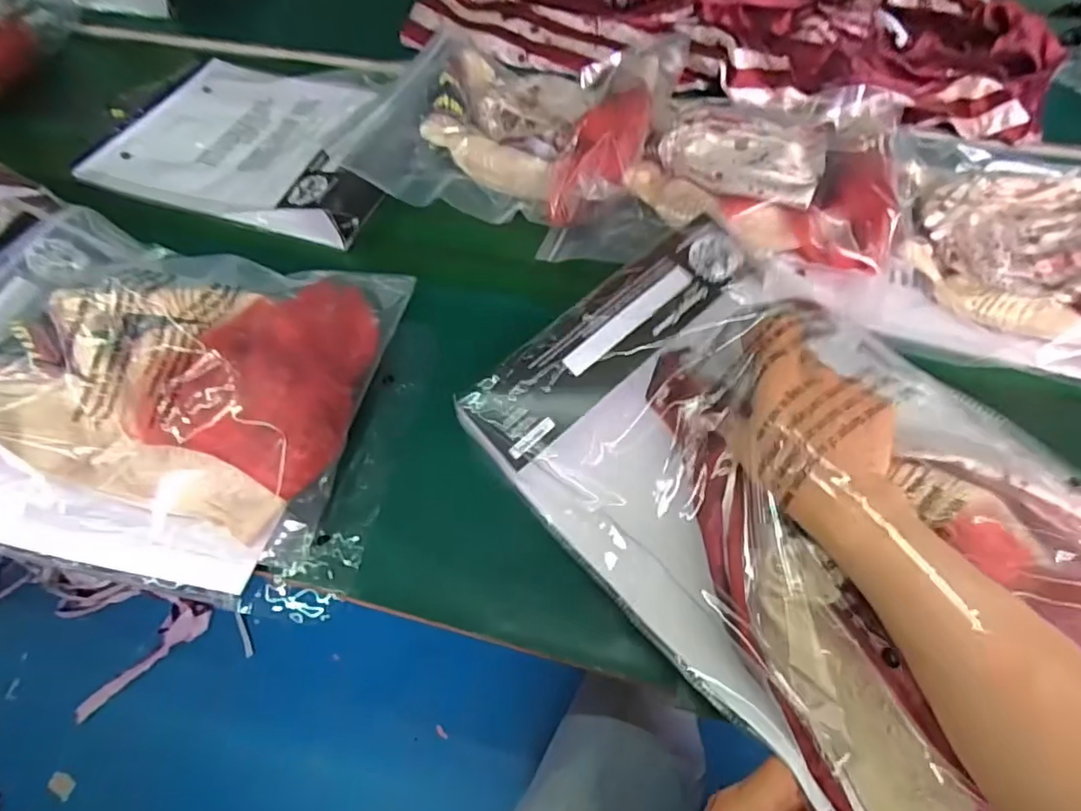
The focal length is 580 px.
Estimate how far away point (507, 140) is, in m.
0.64
